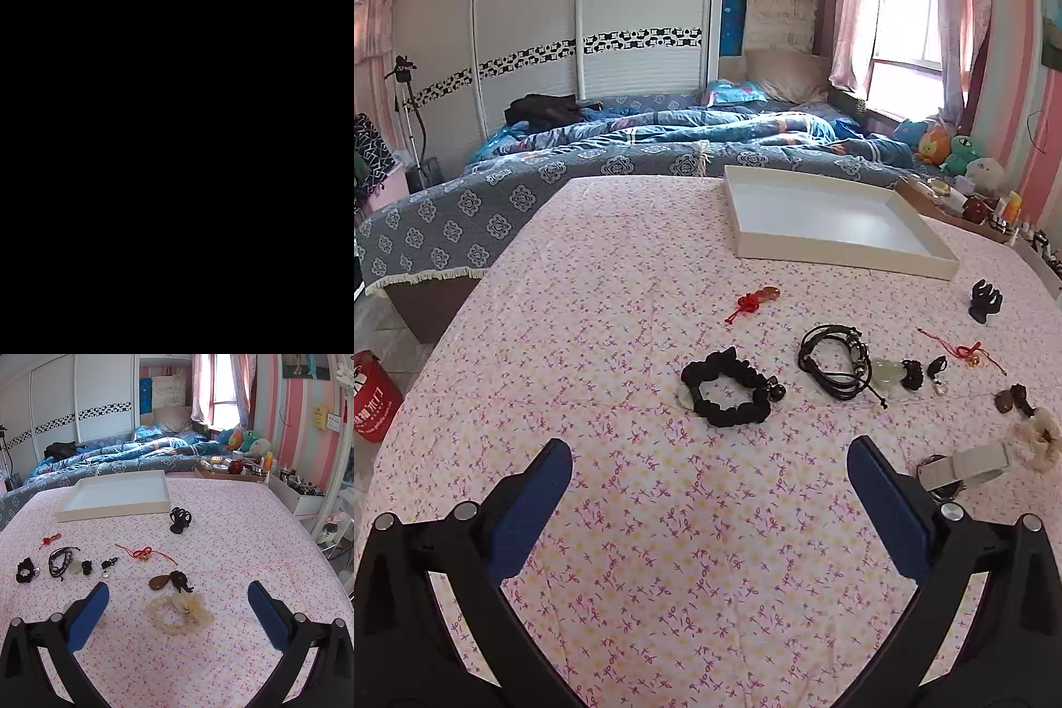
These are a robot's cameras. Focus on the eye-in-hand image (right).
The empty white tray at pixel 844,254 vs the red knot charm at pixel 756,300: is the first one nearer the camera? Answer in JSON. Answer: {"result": false}
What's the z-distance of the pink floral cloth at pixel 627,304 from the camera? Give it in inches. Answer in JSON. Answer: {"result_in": 12.2}
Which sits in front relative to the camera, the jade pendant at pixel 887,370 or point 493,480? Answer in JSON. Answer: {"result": "point 493,480"}
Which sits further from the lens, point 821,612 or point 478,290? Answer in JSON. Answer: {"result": "point 478,290"}
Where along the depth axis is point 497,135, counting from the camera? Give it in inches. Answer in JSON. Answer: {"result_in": 60.2}
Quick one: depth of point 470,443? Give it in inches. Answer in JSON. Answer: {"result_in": 8.1}
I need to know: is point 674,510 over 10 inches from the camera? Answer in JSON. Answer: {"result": false}
